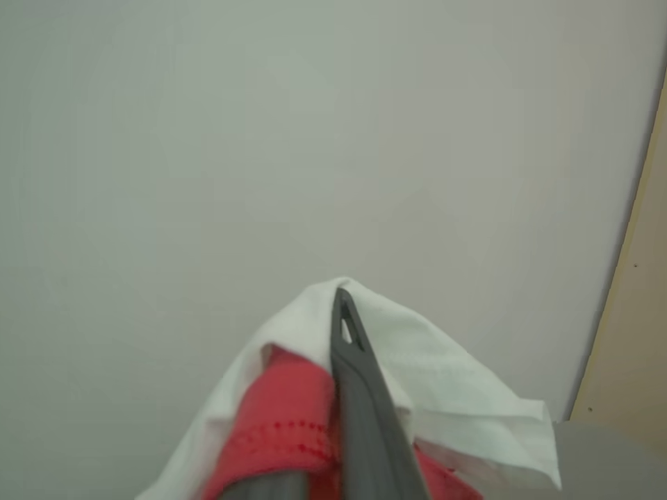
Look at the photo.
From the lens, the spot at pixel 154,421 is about 21.1 inches away.
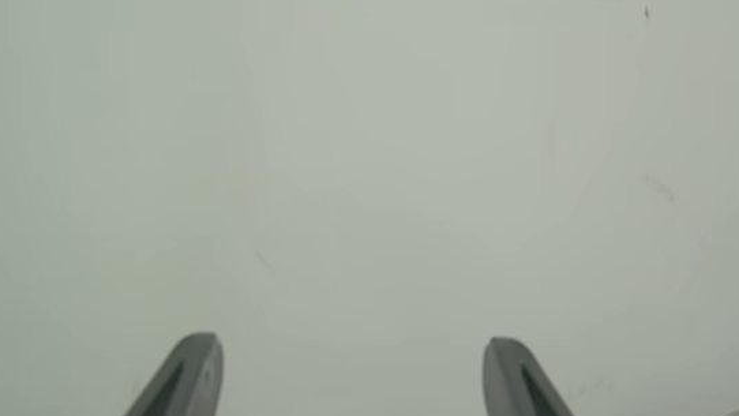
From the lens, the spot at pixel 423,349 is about 29.6 inches away.
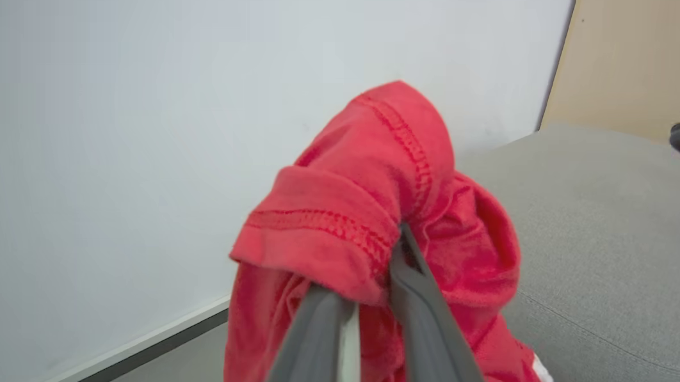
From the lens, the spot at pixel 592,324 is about 13.7 inches away.
